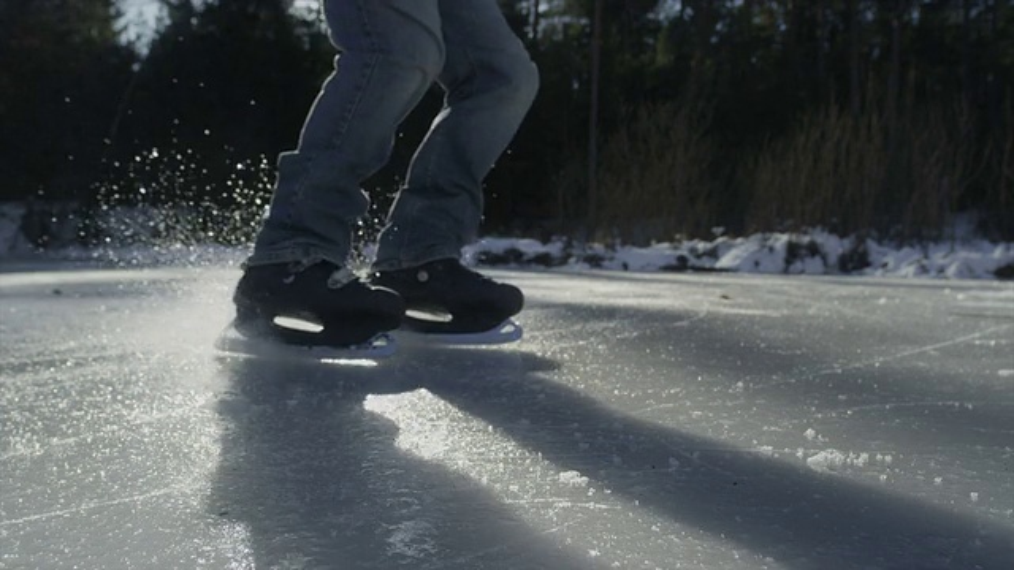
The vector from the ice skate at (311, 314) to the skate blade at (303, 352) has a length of 0.08 meters.
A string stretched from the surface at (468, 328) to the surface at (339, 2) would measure 0.64 meters.
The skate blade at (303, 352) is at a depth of 2.59 meters.
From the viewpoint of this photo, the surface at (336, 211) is 2.63 meters away.
